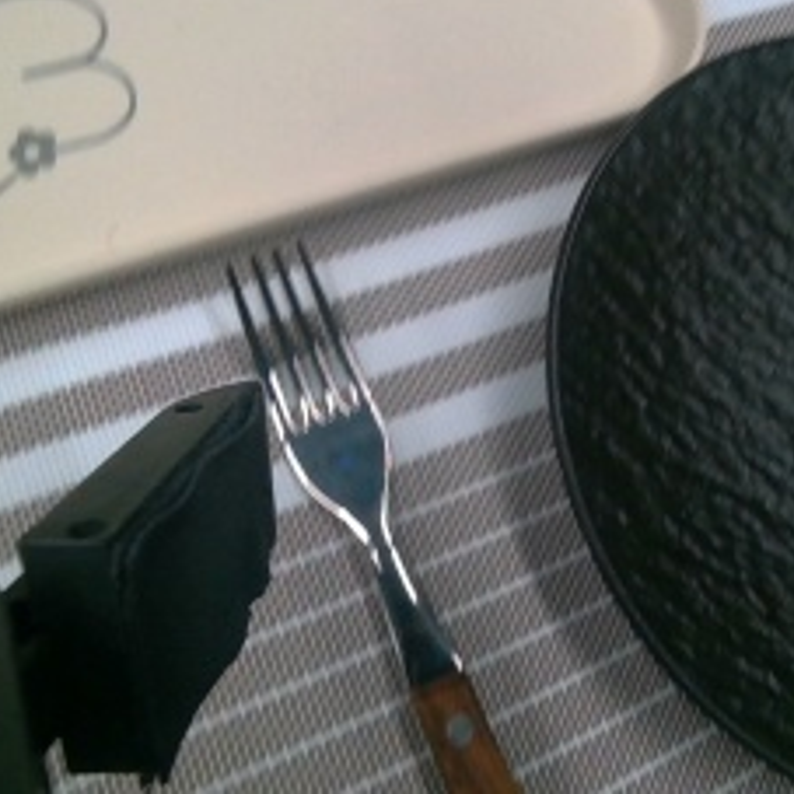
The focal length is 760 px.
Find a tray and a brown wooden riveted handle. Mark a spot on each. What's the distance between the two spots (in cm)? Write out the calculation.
Tray: at (36, 120), depth ≈ 18.9 cm
Brown wooden riveted handle: at (449, 708), depth ≈ 16.9 cm
Gap in the image plane ≈ 17.3 cm
Depth gap = 18.9 − 16.9 = 2.0 cm
Straight-line distance = √(gap in the image plane² + depth gap²) = √(17.3² + 2.0²) = 17.4 cm
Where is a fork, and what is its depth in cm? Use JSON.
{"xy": [320, 403], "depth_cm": 18.4}
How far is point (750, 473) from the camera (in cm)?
19.3
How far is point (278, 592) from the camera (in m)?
0.175
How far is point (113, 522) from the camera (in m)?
0.064
